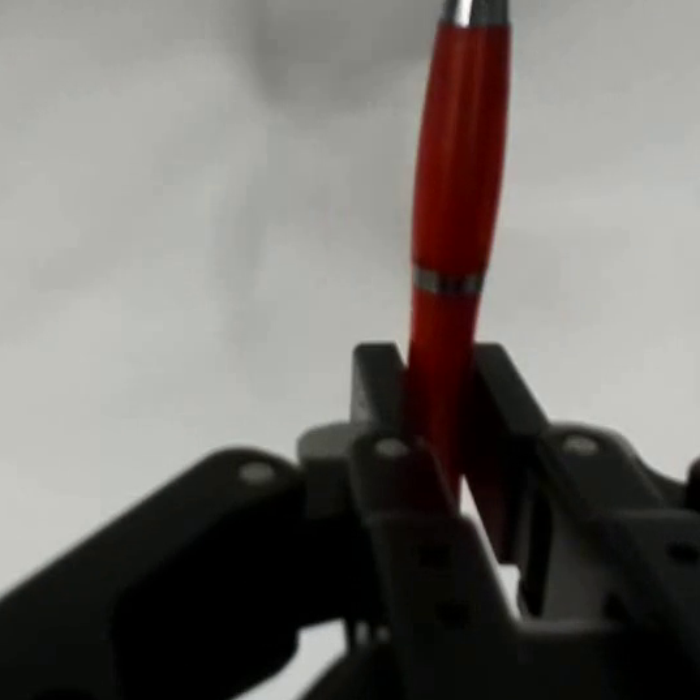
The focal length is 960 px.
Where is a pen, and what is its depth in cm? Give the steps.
Location: (462, 142)
Edge pixels: (414, 194), (499, 201)
Span in pixels = sqrt((499 - 414)^2 + (201 - 194)^2) = 85 px
Real span: about 1.3 cm
Depth = focal length * real span / span in pixels = 960 * 1.3 / 85 = 14.7 cm
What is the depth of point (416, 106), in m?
0.270
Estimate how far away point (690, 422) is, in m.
0.311
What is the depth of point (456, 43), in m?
0.137
